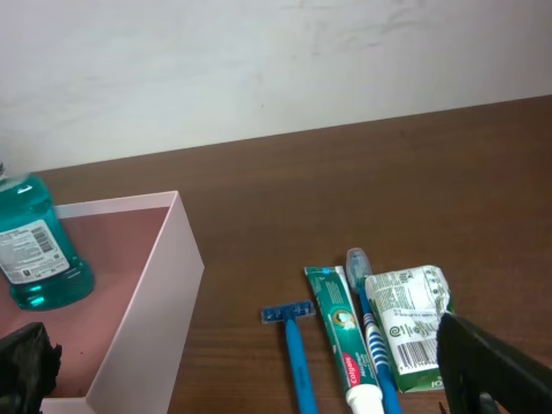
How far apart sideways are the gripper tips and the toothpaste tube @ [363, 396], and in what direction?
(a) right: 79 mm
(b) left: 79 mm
a
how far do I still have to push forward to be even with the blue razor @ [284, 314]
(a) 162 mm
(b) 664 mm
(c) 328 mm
a
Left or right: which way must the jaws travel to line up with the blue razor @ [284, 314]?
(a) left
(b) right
b
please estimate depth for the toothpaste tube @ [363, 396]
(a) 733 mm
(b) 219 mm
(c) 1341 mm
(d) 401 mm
b
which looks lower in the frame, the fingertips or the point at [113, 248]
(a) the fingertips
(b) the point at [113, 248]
a
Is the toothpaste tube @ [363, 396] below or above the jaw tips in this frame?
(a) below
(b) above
a
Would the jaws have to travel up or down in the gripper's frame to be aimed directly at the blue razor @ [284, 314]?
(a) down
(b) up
a
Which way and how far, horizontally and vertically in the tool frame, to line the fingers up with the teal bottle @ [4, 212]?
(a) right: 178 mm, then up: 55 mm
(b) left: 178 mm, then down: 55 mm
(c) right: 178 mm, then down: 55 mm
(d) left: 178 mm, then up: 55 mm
b
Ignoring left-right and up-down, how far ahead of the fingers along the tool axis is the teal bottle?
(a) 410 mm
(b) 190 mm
b
